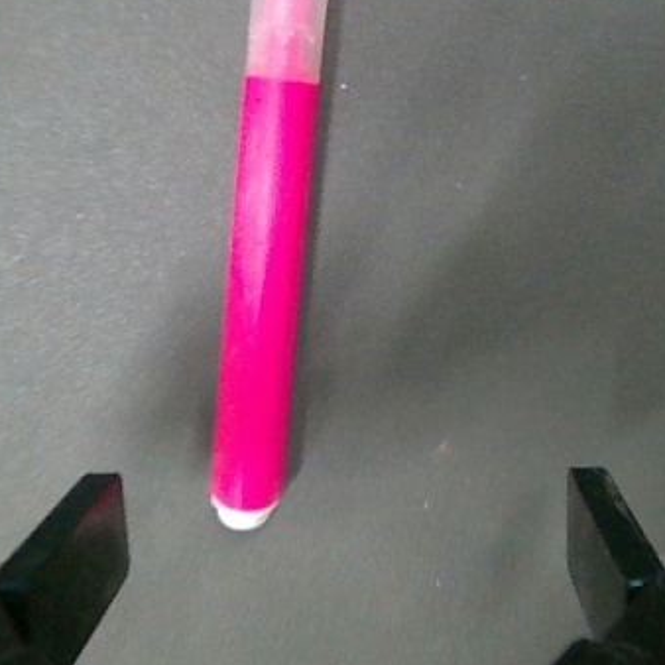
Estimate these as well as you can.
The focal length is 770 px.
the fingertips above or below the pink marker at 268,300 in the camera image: below
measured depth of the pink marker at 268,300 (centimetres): 16.0
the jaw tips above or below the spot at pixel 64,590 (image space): above
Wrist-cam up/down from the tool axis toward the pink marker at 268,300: up
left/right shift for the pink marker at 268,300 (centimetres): 1.7 left
